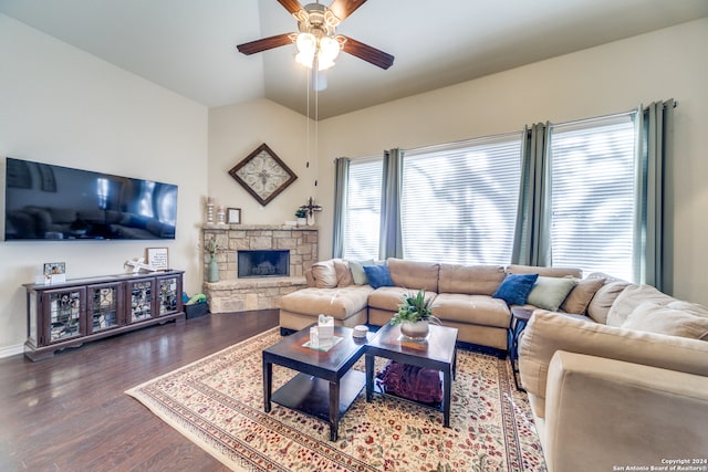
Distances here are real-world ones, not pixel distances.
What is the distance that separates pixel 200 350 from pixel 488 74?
489 cm

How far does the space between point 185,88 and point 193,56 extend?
2.09ft

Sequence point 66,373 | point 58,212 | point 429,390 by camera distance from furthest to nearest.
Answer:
point 58,212 > point 66,373 > point 429,390

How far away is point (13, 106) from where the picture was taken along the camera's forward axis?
2496 millimetres

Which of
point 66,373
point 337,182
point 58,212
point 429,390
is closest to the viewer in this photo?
point 429,390

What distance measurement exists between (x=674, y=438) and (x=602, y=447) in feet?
0.71

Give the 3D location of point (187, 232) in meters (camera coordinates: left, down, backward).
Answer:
(2.54, -0.05, -3.99)

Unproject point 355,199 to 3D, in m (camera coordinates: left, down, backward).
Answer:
(-0.03, -0.65, -4.66)

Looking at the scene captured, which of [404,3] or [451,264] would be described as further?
[451,264]

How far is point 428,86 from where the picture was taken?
3.88 metres

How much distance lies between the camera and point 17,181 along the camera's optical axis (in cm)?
242

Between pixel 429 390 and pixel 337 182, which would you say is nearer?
pixel 429 390

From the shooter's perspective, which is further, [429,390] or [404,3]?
[404,3]

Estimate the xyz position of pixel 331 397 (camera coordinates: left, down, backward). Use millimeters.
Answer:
(132, 939, -1521)

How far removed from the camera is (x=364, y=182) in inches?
180

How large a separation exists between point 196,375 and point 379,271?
2326mm

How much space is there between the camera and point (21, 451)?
1428 millimetres

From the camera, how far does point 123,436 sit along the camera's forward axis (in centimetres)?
156

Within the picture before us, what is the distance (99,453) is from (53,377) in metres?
1.29

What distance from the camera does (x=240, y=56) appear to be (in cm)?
343

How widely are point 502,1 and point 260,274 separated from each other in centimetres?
480

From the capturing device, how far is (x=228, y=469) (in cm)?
136

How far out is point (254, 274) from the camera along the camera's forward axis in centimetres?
467
